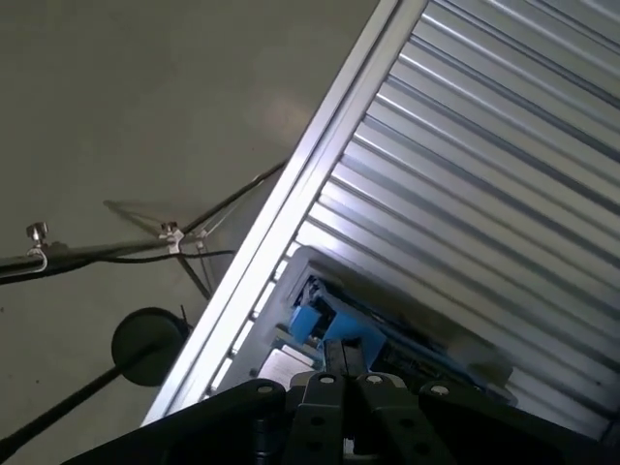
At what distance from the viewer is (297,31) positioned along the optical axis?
1.14 m

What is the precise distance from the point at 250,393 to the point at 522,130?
0.34 meters

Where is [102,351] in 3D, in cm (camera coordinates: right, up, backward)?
(-62.1, -33.9, -113.9)

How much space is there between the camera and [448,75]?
0.34 metres

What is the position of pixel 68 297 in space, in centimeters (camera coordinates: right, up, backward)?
(-72.2, -18.0, -113.8)

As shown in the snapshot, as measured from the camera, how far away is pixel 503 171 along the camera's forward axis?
33.5 centimetres

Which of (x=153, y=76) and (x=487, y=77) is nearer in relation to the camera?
(x=487, y=77)

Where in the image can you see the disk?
(387, 327)

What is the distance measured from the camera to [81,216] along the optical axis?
44.96 inches

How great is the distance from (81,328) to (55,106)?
2.224 feet

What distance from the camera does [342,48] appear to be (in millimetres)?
1135

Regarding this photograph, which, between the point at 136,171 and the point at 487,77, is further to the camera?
the point at 136,171

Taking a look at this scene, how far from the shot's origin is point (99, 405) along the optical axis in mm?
1143

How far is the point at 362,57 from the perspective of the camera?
336 millimetres

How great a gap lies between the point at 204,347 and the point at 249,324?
0.04 meters

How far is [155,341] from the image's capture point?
109.9cm

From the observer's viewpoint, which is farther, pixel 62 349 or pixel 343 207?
pixel 62 349

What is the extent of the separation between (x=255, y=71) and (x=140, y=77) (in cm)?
34.5
